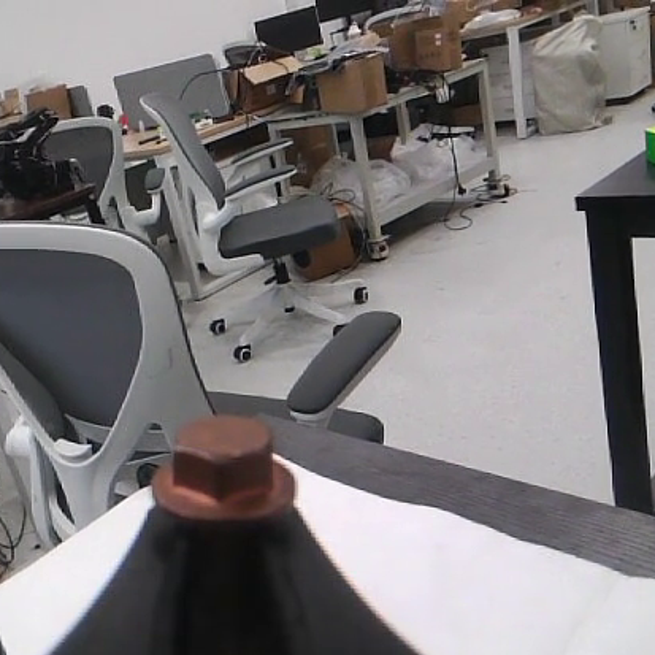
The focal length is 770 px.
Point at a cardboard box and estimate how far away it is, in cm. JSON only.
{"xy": [257, 88], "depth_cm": 347.8}
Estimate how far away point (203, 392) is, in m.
1.059
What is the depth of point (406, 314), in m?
2.845
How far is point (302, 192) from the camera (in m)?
3.614
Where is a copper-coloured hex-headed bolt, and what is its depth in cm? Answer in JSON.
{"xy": [222, 474], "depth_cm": 10.3}
